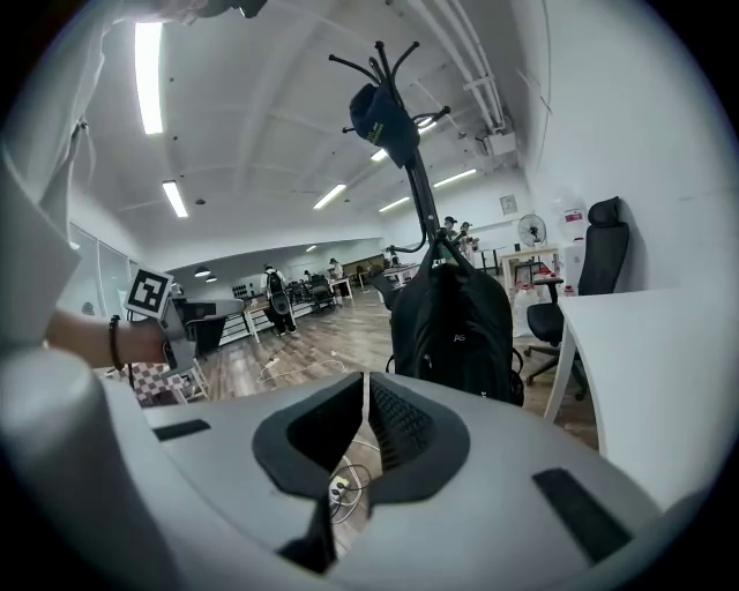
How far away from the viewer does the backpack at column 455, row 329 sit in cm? 36.3
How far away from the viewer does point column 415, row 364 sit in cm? 33.4
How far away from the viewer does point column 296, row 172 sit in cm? 355.8
